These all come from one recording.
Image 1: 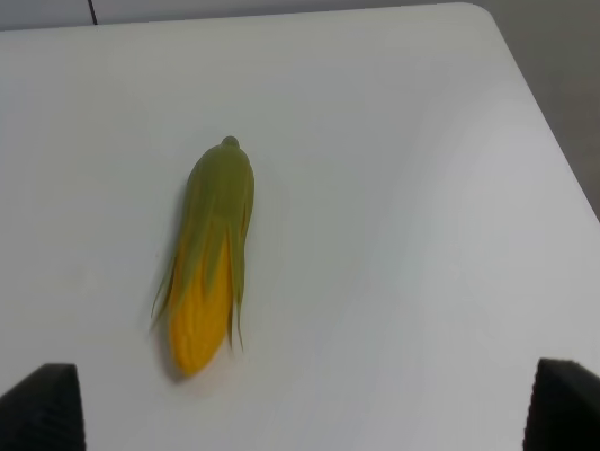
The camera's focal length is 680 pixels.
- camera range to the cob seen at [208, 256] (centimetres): 42.9
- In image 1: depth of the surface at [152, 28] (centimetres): 66.3
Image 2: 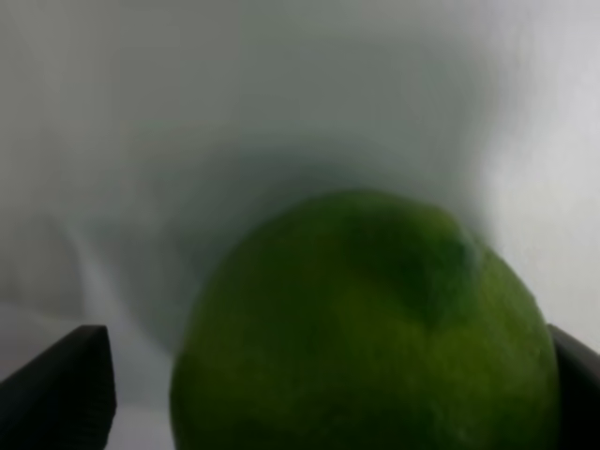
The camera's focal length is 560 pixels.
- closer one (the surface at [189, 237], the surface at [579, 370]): surface at [579, 370]
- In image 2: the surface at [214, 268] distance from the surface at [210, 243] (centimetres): 0.6
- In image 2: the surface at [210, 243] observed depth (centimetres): 12.4
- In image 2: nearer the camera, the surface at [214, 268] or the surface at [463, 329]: surface at [463, 329]
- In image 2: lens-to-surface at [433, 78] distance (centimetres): 9.7
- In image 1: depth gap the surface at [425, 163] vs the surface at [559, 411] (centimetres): 43.3
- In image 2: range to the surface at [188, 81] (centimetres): 10.4
